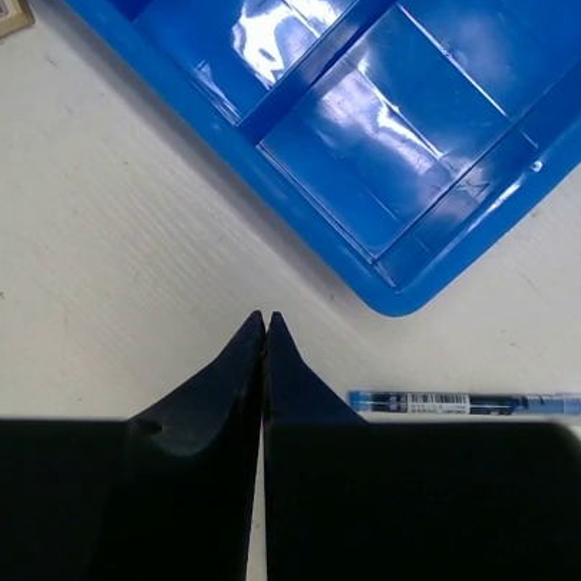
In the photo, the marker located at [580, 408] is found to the right of the gripper.
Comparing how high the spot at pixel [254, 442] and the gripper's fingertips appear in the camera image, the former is lower.
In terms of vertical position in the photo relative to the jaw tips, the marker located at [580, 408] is further down.
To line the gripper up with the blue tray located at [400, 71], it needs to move 2 inches to the right.
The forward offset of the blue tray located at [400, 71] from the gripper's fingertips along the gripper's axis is 6 inches.
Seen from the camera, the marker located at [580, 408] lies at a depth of 11 inches.
